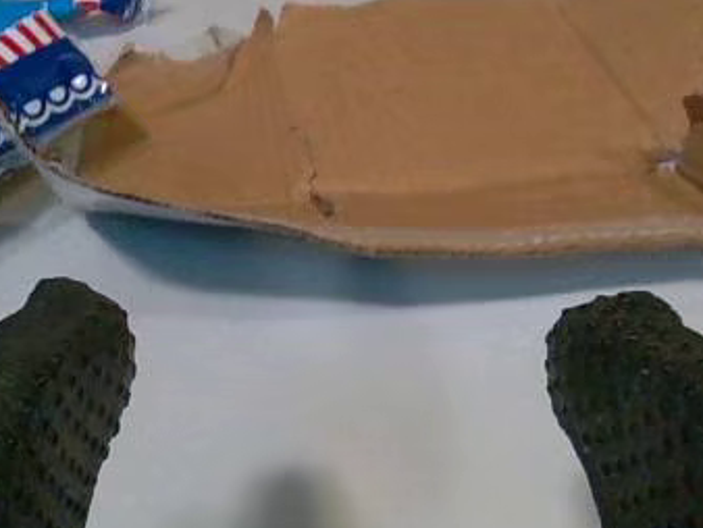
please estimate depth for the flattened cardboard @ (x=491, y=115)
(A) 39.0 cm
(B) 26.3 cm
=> B
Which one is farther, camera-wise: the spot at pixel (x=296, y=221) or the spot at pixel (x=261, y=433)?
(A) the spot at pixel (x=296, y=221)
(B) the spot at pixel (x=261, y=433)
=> A
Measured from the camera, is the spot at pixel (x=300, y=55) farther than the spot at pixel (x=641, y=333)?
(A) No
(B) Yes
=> B
